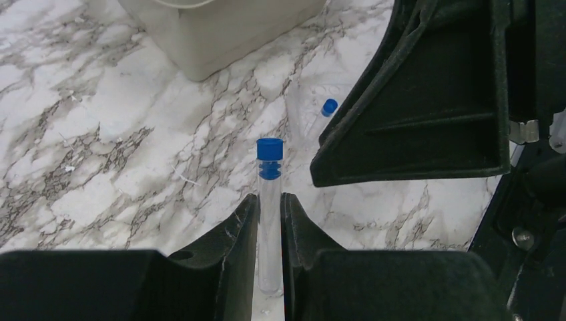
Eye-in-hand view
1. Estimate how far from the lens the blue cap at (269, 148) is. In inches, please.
5.3in
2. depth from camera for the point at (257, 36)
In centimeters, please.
37.0cm
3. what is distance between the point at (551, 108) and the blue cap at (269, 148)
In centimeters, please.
11.1cm
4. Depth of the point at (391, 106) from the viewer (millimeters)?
124mm
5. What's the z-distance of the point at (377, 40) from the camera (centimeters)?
45.4cm
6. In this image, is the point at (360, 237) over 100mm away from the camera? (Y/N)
Y
